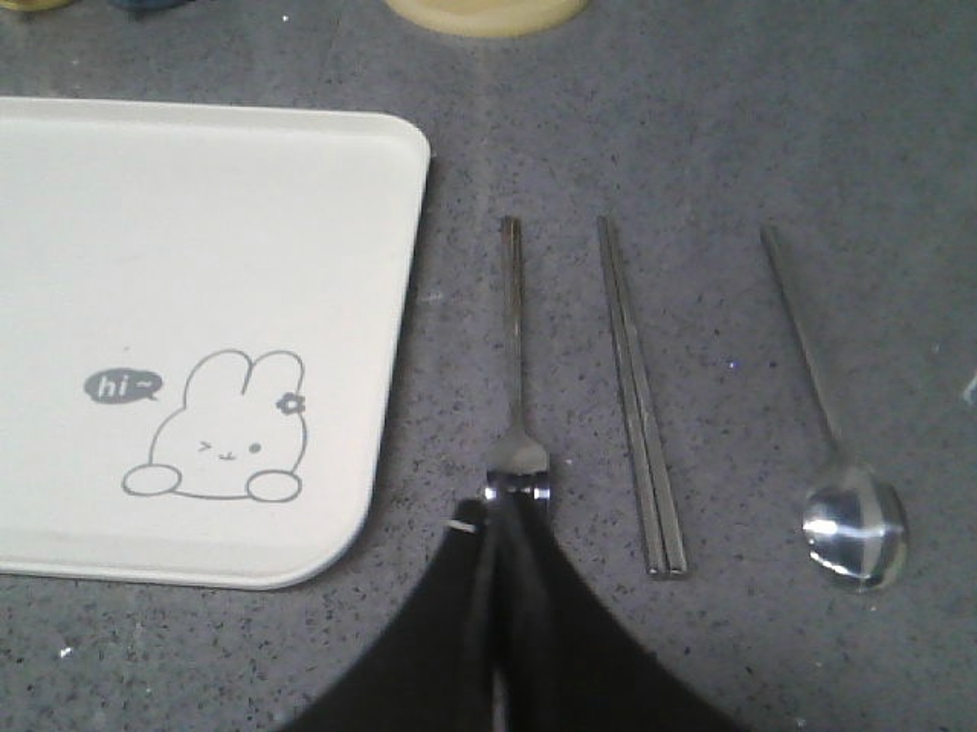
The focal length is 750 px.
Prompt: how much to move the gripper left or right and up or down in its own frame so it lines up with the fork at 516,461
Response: Right: 0.9 cm, down: 7.2 cm.

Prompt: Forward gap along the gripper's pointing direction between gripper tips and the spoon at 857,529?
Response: 14.0 cm.

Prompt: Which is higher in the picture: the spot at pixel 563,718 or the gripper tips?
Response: The gripper tips.

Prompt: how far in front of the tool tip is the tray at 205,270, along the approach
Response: 25.0 cm.

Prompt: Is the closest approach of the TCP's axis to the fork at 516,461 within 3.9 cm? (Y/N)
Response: N.

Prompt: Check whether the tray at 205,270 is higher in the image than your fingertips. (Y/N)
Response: Y.

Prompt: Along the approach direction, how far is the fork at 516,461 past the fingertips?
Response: 15.9 cm.

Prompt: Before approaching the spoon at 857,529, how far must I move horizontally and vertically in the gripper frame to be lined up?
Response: Right: 13.3 cm, down: 8.9 cm.

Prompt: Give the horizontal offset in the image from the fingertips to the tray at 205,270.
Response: Left: 13.7 cm.

